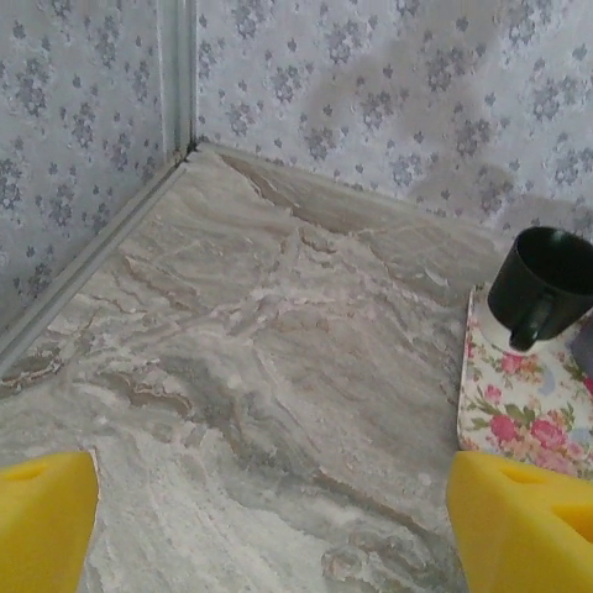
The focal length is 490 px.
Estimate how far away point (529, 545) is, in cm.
6.5
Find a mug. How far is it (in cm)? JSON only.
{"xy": [557, 262], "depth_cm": 45.5}
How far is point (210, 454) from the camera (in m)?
0.385
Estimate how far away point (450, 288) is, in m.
0.535
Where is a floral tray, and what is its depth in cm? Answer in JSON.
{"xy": [529, 408], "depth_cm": 43.9}
